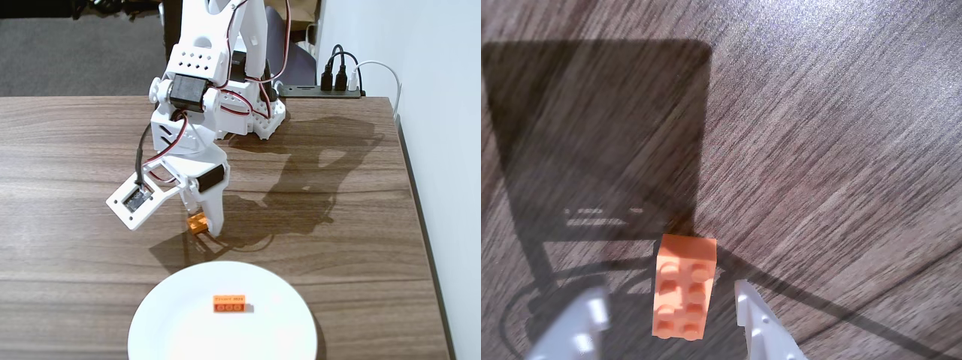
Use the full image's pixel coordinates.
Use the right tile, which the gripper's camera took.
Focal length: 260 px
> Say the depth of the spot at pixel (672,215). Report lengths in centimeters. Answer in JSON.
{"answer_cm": 8.7}
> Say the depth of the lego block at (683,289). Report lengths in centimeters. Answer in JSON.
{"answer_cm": 8.4}
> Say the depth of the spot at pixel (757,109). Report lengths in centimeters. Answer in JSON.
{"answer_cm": 7.3}
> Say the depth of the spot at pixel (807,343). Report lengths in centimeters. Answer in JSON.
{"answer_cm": 11.0}
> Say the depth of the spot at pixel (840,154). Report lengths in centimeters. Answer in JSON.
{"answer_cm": 7.7}
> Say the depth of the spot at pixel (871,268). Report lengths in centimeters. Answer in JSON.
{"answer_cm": 9.3}
